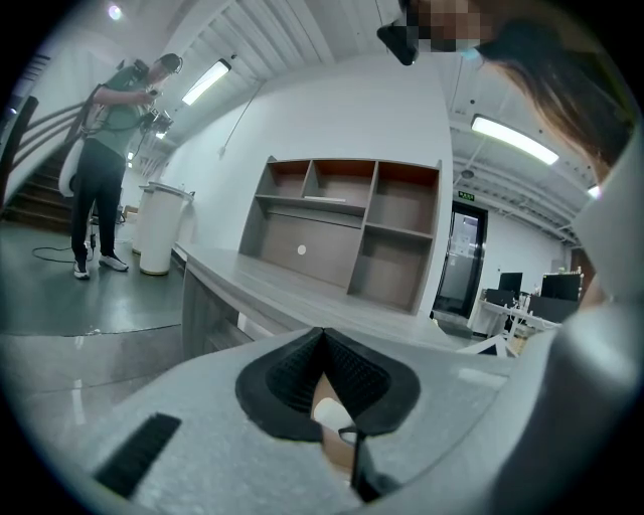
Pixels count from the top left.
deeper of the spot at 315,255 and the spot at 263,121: the spot at 263,121
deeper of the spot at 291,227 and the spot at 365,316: the spot at 291,227
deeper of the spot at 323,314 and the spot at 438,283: the spot at 438,283
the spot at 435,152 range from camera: 22.4 inches
